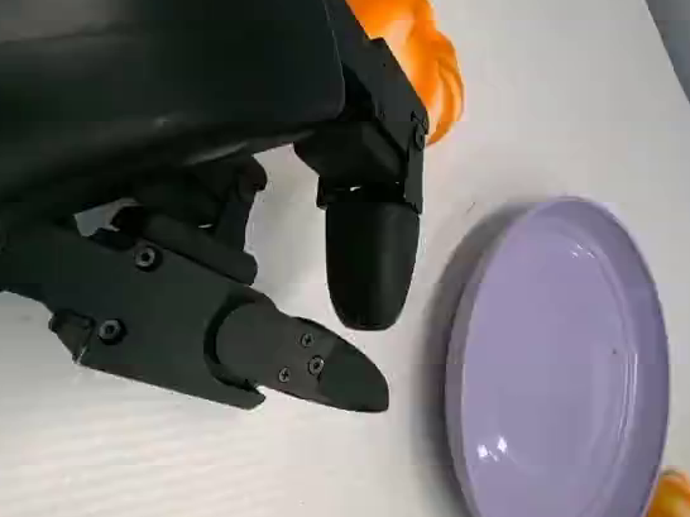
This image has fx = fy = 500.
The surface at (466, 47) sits 262 millimeters from the camera.
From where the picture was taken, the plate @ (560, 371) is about 289 millimeters away.
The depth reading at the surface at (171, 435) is 170 millimeters.
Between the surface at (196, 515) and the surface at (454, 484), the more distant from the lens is the surface at (454, 484).
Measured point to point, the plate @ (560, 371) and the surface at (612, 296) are 68 millimeters apart.
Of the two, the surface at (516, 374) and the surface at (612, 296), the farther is the surface at (612, 296).
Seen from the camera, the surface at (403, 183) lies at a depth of 130 millimeters.
